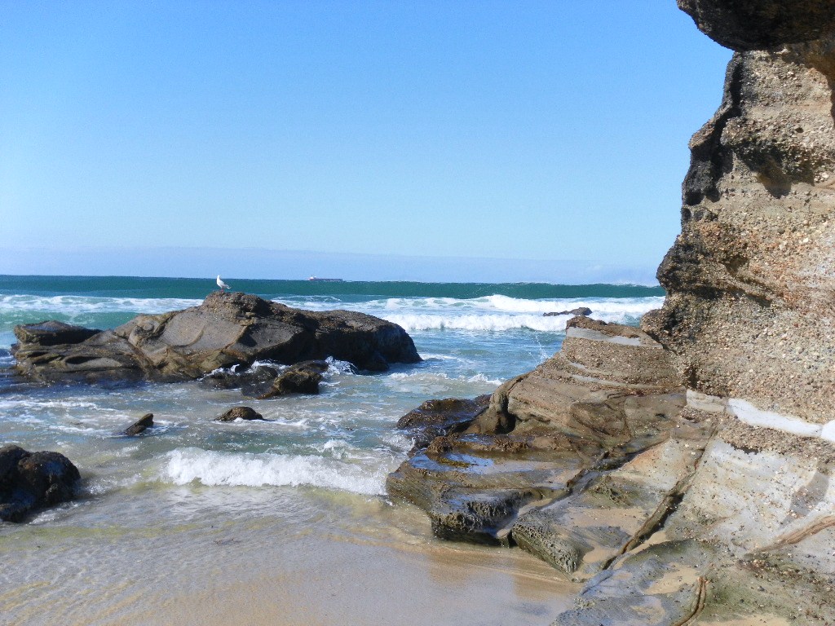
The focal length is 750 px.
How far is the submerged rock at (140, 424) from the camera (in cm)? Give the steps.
Opposite edges: (124, 434), (153, 414)
Physical size ≈ 37.1 cm
Size in the image = √((153 − 124)² + (434 − 414)²) = 35 px
Depth = focal length × physical size ÷ size in the image = 750 × 37.1 ÷ 35 = 795.0 cm
